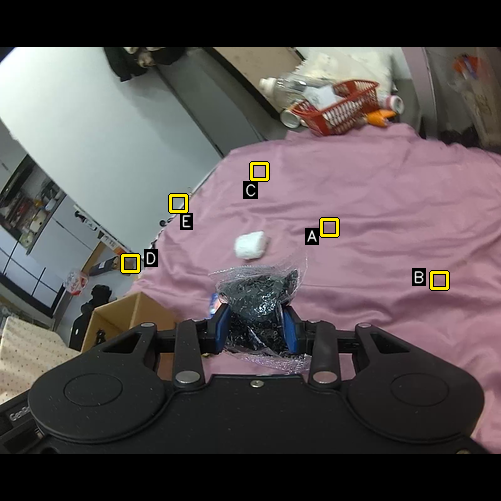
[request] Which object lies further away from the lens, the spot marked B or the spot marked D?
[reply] the spot marked D
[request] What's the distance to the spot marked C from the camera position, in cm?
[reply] 46.7 cm
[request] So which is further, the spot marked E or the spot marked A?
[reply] the spot marked E
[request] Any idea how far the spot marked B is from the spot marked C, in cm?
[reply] 39.6 cm
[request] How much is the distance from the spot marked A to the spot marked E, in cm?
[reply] 135.1 cm
